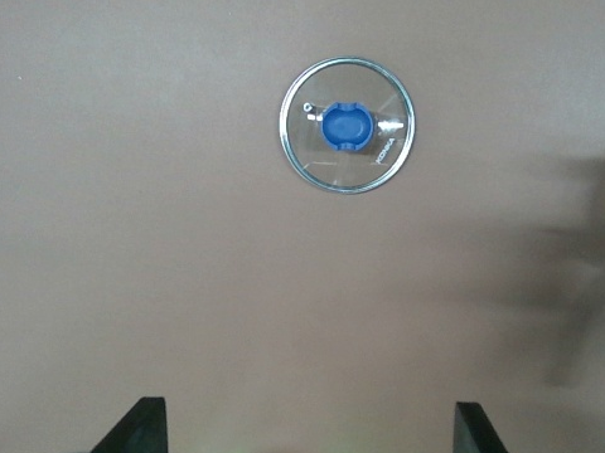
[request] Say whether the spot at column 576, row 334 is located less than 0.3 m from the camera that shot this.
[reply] no
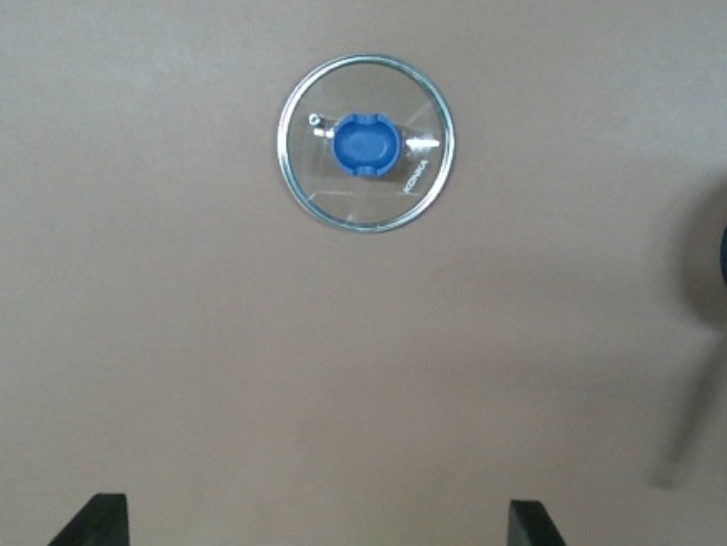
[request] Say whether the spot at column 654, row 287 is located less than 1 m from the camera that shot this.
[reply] yes
